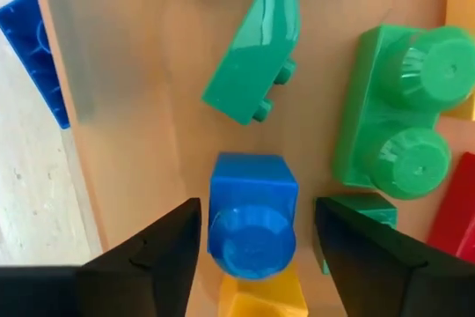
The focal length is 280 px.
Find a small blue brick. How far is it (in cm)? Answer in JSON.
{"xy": [253, 185], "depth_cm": 9.1}
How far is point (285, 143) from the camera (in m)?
0.137
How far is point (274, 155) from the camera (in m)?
0.138
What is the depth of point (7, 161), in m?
0.143
